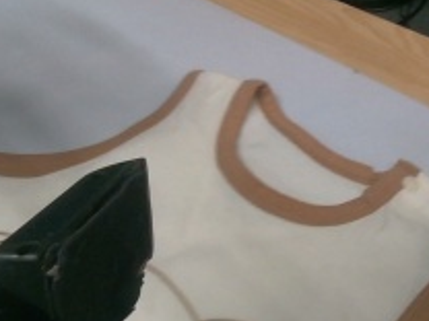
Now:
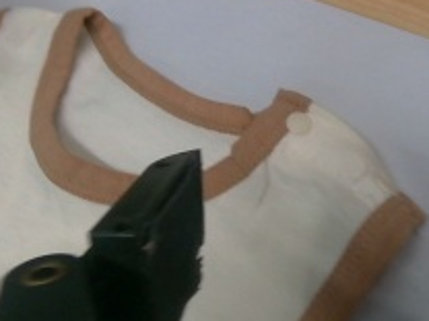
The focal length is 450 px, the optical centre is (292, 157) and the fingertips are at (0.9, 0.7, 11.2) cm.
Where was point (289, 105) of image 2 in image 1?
[404, 171]
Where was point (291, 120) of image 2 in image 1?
[406, 180]
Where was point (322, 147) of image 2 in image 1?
[426, 201]
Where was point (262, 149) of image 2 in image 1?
[385, 196]
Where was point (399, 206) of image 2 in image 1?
out of view
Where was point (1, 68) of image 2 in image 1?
[194, 110]
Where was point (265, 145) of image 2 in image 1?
[386, 194]
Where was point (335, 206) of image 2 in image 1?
out of view
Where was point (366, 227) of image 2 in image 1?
out of view
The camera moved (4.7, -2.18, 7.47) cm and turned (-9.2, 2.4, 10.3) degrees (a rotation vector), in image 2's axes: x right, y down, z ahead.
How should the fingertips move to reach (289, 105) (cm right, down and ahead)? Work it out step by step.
Same point in image 1: (404, 171)
Lens distortion: small
Without the rotation = (404, 171) rotated by (9.2, -2.4, -10.3) degrees = (380, 80)
Disparity in x = 380 - 289 = 91 px
Pixels from centre = 380 - 292 = 88 px
Depth = (focal length × move right - pixels from centre × move ahead) / disparity = (450 × 4.7 - 88 × 7.47) / 91 = (2115 - 657.36) / 91 = 1457.64 / 91 = 16.0 cm
Right of the camera = (x - centre x) × depth / focal length = (289 - 292) × 16.0 / 450 = -0.1 cm
Down from the camera = (y - centre y) × depth / focal length = (105 - 157) × 16.0 / 450 = -1.8 cm
From the fingertips = (right, down, depth) - fingertips = (-0.1, -1.8, 16.0) - (0.9, 0.7, 11.2) = (-1.0, -2.5, 4.8) cm
Is that point where the fingertips would close? no
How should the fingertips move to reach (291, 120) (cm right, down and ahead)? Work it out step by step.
Same point in image 1: (406, 180)
Lens distortion: small
Without the rotation = (406, 180) rotated by (9.2, -2.4, -10.3) degrees = (383, 89)
Disparity in x = 383 - 291 = 92 px
Pixels from centre = 383 - 292 = 91 px
Depth = (focal length × move right - pixels from centre × move ahead) / disparity = (450 × 4.7 - 91 × 7.47) / 92 = (2115 - 679.77) / 92 = 1435.23 / 92 = 15.6 cm
Right of the camera = (x - centre x) × depth / focal length = (291 - 292) × 15.6 / 450 = 0.0 cm
Down from the camera = (y - centre y) × depth / focal length = (120 - 157) × 15.6 / 450 = -1.3 cm
From the fingertips = (right, down, depth) - fingertips = (0.0, -1.3, 15.6) - (0.9, 0.7, 11.2) = (-0.9, -2.0, 4.4) cm
Is that point where the fingertips would close? no
